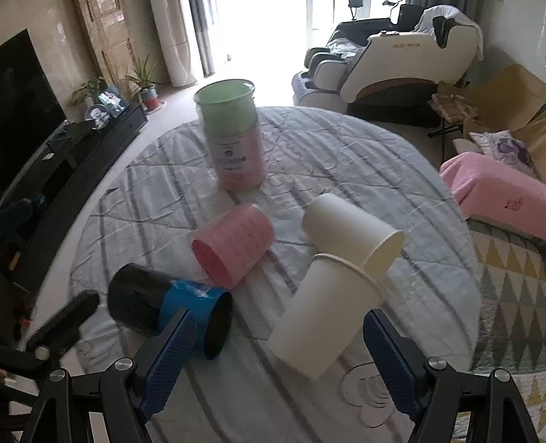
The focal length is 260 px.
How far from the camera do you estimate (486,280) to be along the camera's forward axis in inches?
21.57

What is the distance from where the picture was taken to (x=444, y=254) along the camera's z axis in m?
0.25

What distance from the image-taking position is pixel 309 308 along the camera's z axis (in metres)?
0.18

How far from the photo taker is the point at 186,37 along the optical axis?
6.202 feet

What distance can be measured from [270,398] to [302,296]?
0.321 feet

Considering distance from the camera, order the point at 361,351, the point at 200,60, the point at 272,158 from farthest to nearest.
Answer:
1. the point at 200,60
2. the point at 272,158
3. the point at 361,351

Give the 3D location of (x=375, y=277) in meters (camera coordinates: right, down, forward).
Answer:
(0.098, 0.051, 0.225)

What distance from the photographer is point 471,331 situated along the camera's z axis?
0.652 ft

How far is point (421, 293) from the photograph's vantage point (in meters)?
0.23

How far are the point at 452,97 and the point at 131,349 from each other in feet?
6.43

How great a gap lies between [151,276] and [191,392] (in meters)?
0.11

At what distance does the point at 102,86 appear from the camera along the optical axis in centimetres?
149.1

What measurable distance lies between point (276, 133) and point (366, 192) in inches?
7.01

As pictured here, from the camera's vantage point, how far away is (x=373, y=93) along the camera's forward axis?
1.46 m

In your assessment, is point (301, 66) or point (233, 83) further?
point (301, 66)

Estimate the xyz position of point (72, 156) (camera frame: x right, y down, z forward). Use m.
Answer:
(-1.241, -0.439, 1.195)

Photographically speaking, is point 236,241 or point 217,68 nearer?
point 236,241
